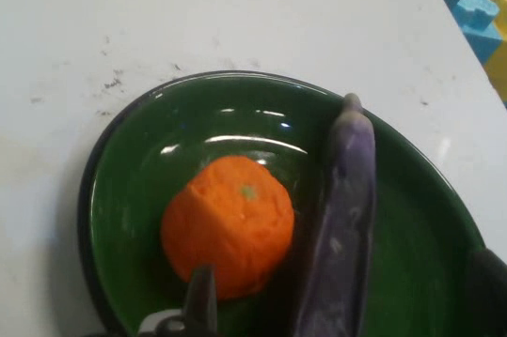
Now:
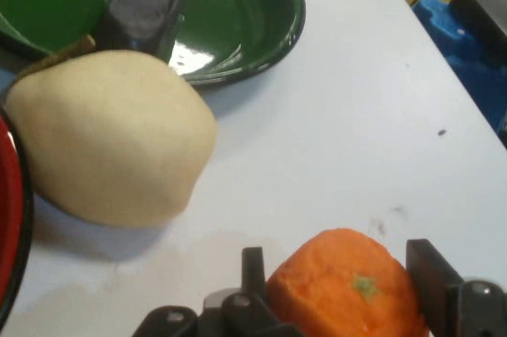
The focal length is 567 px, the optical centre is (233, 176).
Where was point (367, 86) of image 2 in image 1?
out of view
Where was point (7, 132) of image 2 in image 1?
out of view
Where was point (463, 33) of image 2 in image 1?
out of view
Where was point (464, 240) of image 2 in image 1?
out of view
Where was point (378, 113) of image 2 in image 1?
out of view
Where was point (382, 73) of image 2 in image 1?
out of view
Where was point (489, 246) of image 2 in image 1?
out of view
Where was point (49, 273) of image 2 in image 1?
out of view
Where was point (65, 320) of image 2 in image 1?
out of view
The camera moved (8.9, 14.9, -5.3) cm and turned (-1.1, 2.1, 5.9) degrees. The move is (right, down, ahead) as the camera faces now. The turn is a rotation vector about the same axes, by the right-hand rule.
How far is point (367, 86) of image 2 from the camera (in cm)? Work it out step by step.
Match in image 1: out of view, so can't triangulate
Depth ≈ 38.7 cm
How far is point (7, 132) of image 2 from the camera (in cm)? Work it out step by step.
Match in image 1: out of view, so can't triangulate
Depth ≈ 22.9 cm
